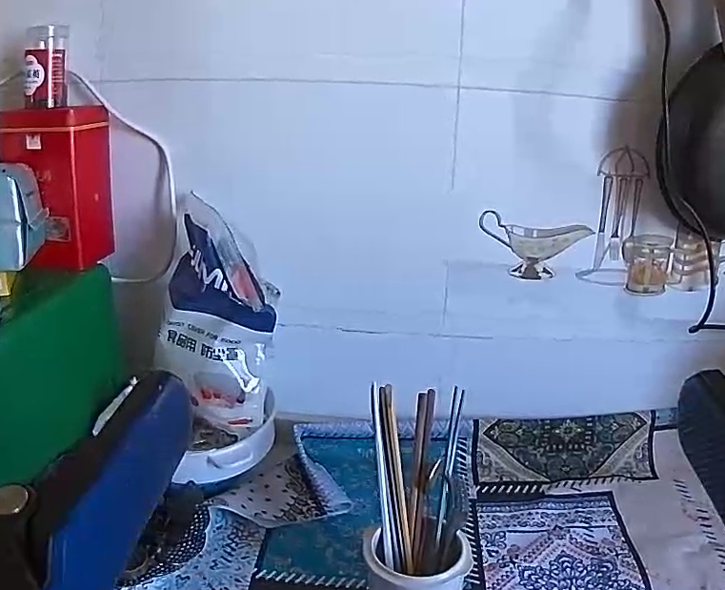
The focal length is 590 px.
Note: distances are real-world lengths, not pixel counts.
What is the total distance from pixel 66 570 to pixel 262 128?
0.618 metres

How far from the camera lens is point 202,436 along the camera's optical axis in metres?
0.651

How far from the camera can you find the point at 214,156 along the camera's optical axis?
66.2cm

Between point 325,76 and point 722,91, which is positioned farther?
point 325,76

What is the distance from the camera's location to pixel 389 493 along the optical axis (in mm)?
517

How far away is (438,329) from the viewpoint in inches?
27.74

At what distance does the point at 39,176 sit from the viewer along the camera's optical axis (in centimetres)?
60.5

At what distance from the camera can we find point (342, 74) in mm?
610

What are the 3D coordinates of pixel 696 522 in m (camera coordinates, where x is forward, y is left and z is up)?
(0.584, -0.386, -0.291)

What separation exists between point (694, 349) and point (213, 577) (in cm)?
63.6

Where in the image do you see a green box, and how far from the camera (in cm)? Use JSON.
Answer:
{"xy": [24, 387], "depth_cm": 51.8}

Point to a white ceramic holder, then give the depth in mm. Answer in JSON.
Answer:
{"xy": [417, 587], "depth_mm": 444}

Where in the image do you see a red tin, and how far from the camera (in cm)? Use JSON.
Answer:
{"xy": [57, 187], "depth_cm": 60.9}

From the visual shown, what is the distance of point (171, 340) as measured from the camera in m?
0.637

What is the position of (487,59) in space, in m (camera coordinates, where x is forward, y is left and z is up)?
(0.583, -0.132, 0.252)

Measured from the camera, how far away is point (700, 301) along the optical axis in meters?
0.651

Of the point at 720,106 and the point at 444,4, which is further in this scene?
the point at 444,4

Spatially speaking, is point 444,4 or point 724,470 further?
point 444,4

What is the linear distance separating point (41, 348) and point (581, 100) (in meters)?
0.640

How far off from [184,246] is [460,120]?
364 millimetres
